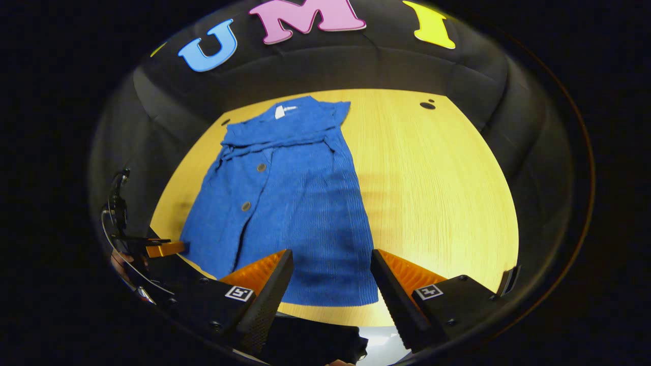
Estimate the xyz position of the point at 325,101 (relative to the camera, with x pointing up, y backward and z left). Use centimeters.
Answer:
(35.3, -51.9, 0.3)

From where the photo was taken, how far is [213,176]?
0.40 meters

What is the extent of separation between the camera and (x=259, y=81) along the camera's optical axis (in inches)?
20.46

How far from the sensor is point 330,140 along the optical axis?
0.37m

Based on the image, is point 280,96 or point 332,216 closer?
point 332,216

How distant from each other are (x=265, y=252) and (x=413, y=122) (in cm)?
49.7

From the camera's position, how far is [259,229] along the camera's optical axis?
0.909 feet

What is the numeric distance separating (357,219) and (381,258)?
12.8 centimetres

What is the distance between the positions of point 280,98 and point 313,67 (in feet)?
0.76

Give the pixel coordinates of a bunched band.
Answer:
[279, 142]

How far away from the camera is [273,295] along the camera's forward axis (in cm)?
8.1

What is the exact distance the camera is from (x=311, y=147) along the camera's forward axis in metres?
0.38

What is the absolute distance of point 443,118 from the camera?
0.37 m

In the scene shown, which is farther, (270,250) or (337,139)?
(337,139)

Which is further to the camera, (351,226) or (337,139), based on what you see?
(337,139)

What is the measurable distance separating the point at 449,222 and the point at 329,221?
0.21 m

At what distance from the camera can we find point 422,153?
31.5 cm

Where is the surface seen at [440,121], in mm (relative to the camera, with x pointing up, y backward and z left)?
(225, -368, -342)
